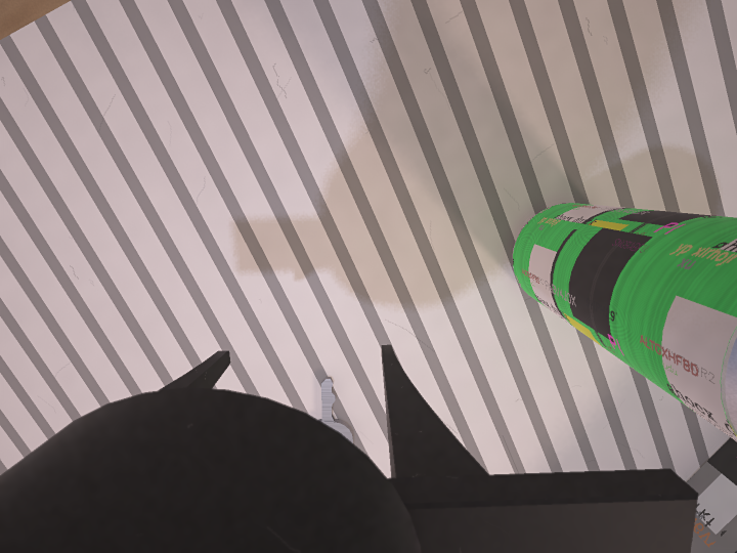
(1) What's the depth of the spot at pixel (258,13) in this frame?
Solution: about 7.2 inches
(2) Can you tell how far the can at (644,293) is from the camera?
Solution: about 4.2 inches
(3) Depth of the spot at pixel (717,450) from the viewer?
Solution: about 9.1 inches
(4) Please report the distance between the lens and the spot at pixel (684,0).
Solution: about 7.1 inches
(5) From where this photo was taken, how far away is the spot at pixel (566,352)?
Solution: about 8.6 inches
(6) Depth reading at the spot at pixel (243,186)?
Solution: about 7.9 inches
